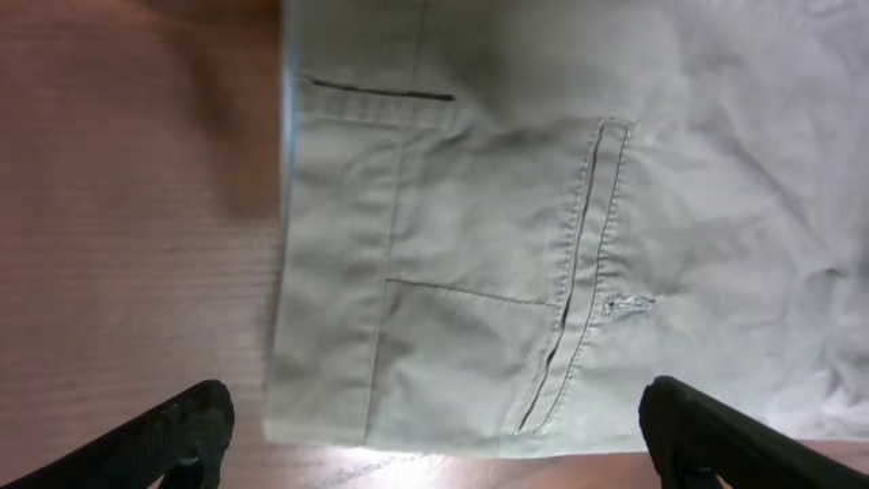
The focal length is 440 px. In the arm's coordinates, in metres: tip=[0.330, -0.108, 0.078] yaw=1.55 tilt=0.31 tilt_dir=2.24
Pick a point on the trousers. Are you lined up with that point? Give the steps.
Trousers: pixel (462, 204)
Going straight down, the gripper lands at: (385, 280)
Error right in the image ≈ 0.028 m
Error up in the image ≈ 0.030 m
Image right, in the arm's axes = (cos(yaw), sin(yaw)) = (cos(1.55), sin(1.55)) = (0.021, 1.000)
Image up, in the arm's axes = (-sin(yaw), cos(yaw)) = (-1.000, 0.021)
Move = error right × image right + error up × image up = 0.028 × (0.021, 1.000) + 0.030 × (-1.000, 0.021) = (-0.029, 0.029) m
Target = tip + move = (0.330, -0.108) + (-0.029, 0.029) = (0.301, -0.079) m
Length of the move = √((-0.029)² + 0.029²) = 0.041 m
Lined up (within 0.02 m)? 0.041 ≥ 0.02, so no
